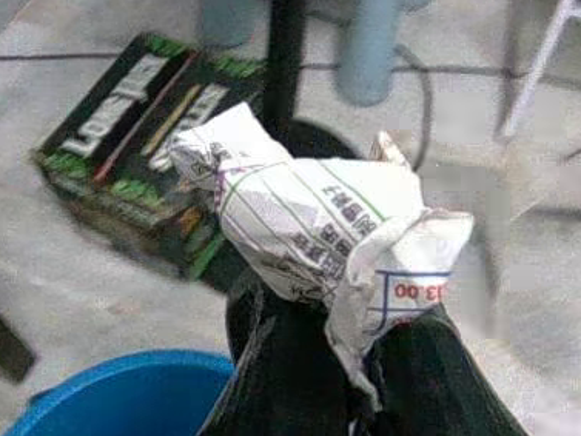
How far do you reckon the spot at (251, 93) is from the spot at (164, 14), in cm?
36.8 cm

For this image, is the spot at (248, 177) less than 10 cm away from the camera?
yes

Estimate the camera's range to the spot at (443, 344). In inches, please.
2.5 in

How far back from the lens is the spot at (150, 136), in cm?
68.2 cm

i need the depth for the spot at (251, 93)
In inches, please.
28.0 in

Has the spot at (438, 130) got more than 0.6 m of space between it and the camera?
yes

